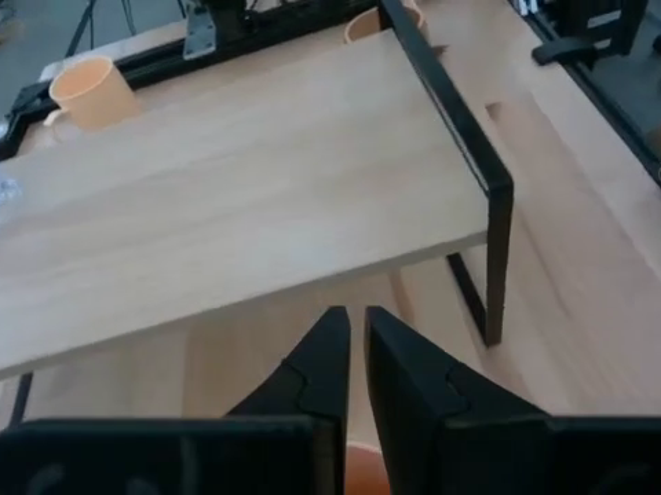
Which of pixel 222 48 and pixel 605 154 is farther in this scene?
pixel 222 48

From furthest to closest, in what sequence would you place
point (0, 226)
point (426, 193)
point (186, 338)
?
point (186, 338)
point (0, 226)
point (426, 193)

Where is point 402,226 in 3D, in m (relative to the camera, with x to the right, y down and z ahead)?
(0.036, -0.011, 0.227)

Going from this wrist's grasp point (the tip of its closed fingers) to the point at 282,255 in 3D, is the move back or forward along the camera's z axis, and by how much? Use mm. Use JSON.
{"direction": "forward", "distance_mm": 124}

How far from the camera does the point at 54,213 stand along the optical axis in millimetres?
301

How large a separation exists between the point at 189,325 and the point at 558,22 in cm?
71.4

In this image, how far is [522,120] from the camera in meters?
0.451

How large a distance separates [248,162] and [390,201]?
0.328ft

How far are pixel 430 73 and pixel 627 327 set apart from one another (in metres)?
0.226

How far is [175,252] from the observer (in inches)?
9.97

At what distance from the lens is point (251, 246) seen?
0.242 metres

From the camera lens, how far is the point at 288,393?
0.208 feet

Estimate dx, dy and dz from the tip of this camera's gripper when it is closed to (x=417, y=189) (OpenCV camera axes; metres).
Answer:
(0.040, -0.051, 0.129)

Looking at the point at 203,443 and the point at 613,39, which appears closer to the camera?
the point at 203,443

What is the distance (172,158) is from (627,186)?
366mm

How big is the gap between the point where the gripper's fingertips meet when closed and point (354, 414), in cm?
23.5

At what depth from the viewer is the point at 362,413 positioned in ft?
1.052

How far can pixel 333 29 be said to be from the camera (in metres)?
0.627

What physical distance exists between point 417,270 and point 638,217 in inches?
7.01

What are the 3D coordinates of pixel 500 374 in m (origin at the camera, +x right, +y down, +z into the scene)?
(0.119, 0.089, 0.314)

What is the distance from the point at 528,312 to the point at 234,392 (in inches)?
9.22

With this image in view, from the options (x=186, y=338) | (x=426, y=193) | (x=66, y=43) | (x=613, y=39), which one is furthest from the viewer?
(x=66, y=43)

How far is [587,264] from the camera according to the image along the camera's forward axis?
347mm

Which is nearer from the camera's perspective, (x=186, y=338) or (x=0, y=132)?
(x=186, y=338)

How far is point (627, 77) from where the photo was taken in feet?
5.152

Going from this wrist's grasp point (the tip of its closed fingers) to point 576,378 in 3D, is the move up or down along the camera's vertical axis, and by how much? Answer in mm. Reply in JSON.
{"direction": "down", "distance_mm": 68}

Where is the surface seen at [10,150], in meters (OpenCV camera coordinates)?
(-0.465, -0.141, 0.627)
